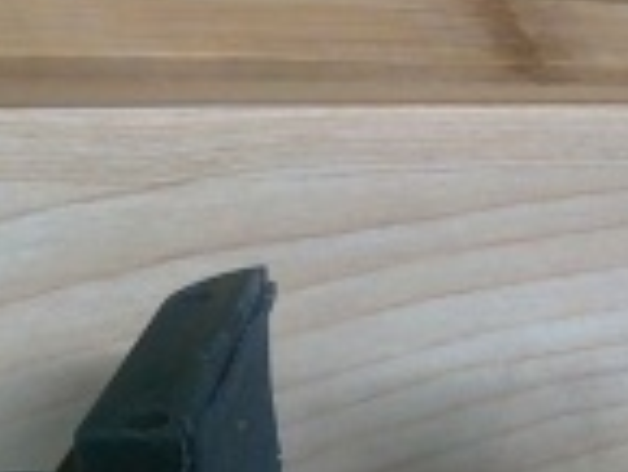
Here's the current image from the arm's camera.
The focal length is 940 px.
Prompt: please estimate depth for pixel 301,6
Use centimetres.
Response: Somewhere near 16.3 cm.

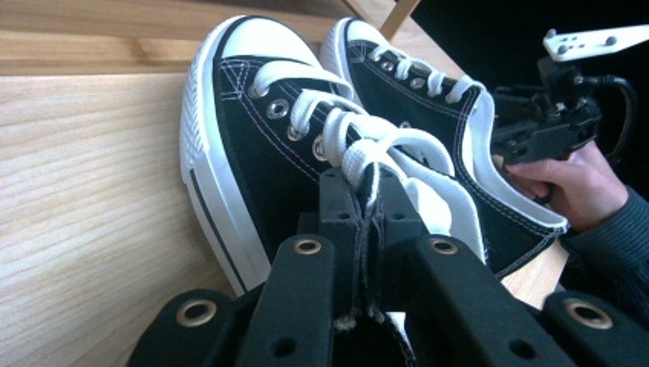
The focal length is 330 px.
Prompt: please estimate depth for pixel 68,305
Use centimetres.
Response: Somewhere near 11.7 cm.

